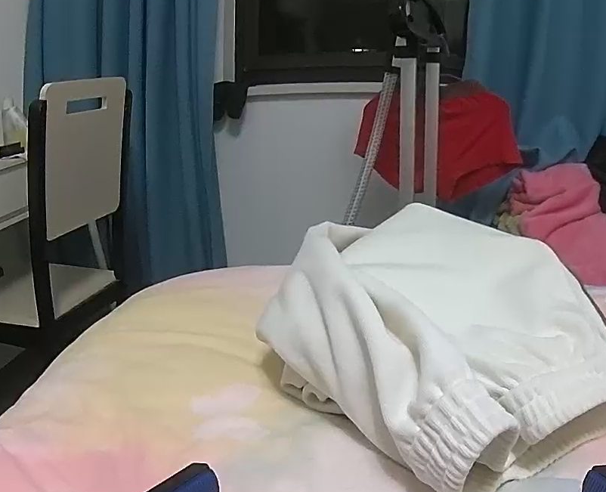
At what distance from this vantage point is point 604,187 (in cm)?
138.6

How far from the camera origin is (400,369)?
375 millimetres

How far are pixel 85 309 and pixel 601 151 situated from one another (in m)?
1.559

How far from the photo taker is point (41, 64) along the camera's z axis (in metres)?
1.897

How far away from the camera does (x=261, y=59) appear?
1.930 metres

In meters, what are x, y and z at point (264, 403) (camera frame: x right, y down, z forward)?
(-0.035, 0.131, 0.463)

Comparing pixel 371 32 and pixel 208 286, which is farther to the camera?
pixel 371 32

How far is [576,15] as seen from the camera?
1498mm

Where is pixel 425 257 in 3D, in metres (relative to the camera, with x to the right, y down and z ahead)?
(0.115, 0.010, 0.524)

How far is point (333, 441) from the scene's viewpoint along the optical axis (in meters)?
0.405

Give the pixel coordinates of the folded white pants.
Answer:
(458, 329)

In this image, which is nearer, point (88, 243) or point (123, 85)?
point (123, 85)

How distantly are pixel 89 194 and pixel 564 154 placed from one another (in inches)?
53.10

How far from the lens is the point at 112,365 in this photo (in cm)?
54.0

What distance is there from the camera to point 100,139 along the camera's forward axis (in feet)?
4.542

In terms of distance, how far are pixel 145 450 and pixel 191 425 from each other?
0.045 m

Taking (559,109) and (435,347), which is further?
(559,109)

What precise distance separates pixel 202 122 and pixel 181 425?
1506 millimetres
